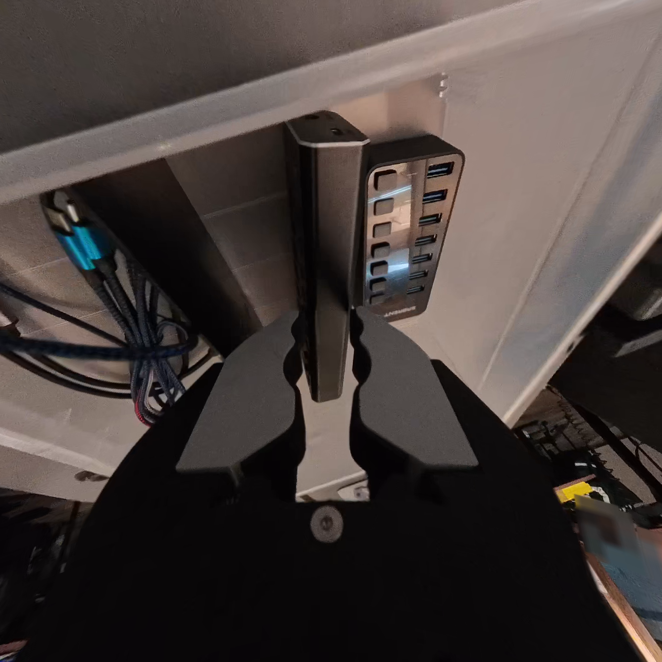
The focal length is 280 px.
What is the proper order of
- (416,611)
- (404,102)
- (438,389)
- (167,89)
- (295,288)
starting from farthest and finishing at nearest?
1. (295,288)
2. (404,102)
3. (167,89)
4. (438,389)
5. (416,611)

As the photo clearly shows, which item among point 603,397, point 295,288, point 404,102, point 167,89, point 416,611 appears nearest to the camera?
point 416,611

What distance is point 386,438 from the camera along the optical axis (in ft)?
0.226

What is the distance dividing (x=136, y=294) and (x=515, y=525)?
0.156 metres

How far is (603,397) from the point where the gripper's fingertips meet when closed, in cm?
82.7

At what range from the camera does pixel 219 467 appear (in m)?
0.064

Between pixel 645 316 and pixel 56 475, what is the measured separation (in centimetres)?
56.9

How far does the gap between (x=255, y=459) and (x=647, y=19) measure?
9.88 inches

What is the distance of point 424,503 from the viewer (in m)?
0.053

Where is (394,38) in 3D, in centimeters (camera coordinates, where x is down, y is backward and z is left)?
(-11.9, -11.3, -2.6)

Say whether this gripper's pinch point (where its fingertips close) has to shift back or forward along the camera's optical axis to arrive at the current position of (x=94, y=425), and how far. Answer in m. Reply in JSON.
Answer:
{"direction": "forward", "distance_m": 0.056}

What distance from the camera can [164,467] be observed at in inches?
2.50

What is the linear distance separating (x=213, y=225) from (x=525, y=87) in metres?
0.172

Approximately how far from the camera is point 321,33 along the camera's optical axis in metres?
0.107

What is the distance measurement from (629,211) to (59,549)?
118.01 inches

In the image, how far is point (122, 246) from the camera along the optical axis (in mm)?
68

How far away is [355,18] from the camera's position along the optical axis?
0.106 meters

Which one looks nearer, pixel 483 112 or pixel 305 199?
pixel 305 199

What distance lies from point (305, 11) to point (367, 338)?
0.122m

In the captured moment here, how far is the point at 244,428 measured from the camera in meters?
0.072

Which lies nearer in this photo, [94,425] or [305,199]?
[305,199]

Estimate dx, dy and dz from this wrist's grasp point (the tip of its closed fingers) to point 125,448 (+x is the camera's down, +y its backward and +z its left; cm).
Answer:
(10.3, -8.0, 16.5)

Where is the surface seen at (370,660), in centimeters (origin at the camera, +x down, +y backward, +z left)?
(4.4, -3.7, -0.5)

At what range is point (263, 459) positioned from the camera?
67 millimetres

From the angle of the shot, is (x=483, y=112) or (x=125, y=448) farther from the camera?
(x=125, y=448)

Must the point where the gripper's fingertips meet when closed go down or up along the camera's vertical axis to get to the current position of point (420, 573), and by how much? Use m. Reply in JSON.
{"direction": "down", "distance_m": 0.046}

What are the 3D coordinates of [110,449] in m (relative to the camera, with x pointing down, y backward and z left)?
(0.089, -0.210, 0.167)
